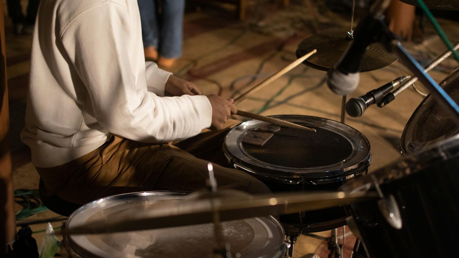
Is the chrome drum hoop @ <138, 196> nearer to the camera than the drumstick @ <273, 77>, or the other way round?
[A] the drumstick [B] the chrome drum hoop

B

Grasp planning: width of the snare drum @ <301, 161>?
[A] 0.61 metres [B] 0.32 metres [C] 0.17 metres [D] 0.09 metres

B

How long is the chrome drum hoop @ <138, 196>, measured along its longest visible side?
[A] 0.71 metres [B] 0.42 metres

B

